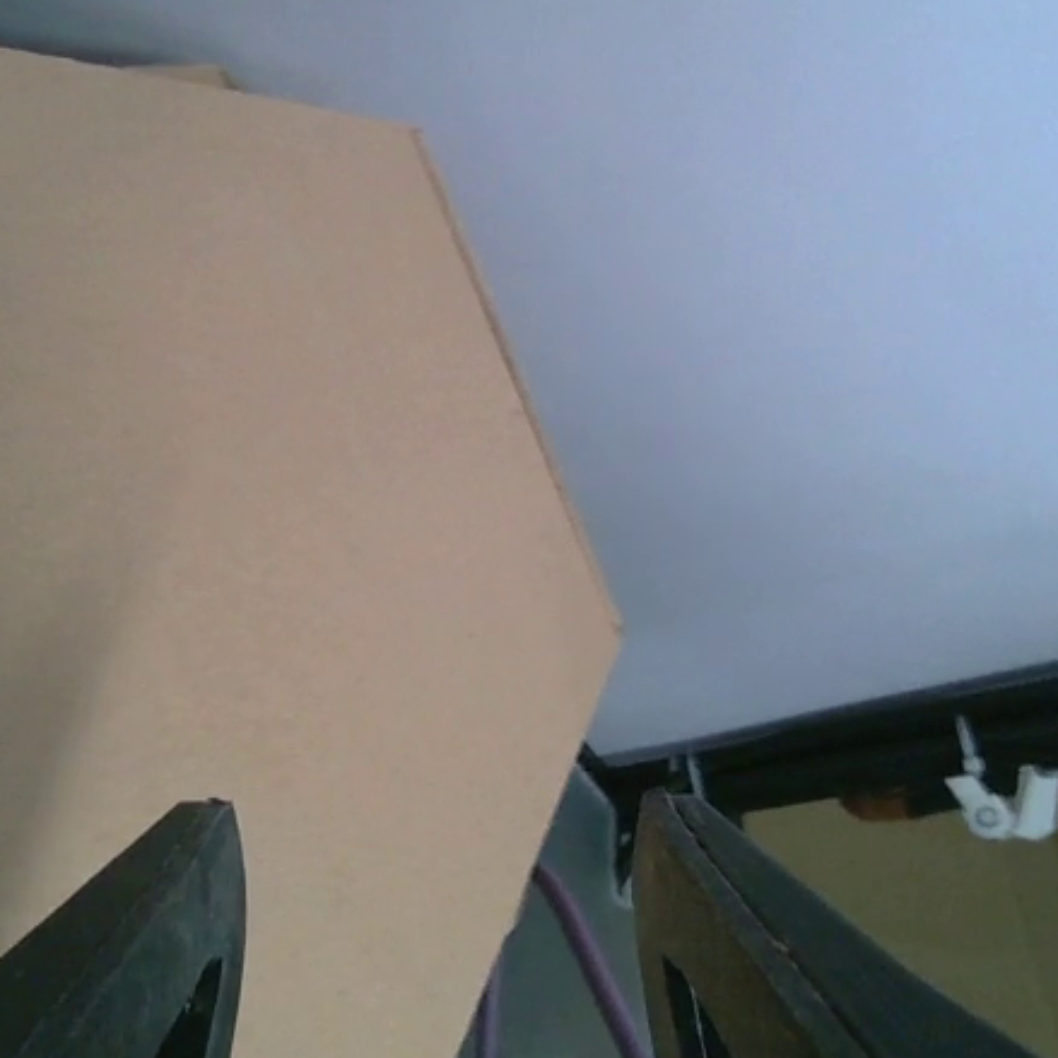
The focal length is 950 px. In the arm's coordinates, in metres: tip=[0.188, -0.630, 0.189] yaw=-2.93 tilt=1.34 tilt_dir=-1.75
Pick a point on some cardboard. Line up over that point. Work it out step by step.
Cardboard: pixel (104, 483)
Spot straight below the gripper: (109, 925)
Error right in the image: about -0.020 m
Error up in the image: about 0.055 m
Image right, in the arm's axes = (cos(yaw), sin(yaw)) = (cos(-2.93), sin(-2.93)) = (-0.978, -0.210)
Image up, in the arm's axes = (-sin(yaw), cos(yaw)) = (0.210, -0.978)
Move = error right * image right + error up * image up = -0.020 * (-0.978, -0.210) + 0.055 * (0.210, -0.978) = (0.031, -0.050) m
New position = tip + move = (0.188, -0.630) + (0.031, -0.050) = (0.219, -0.680) m
Length of the move = sqrt(0.031^2 + (-0.050)^2) = 0.059 m
Lined up to begin with (within 0.02 m)? 0.059 >= 0.02, so no
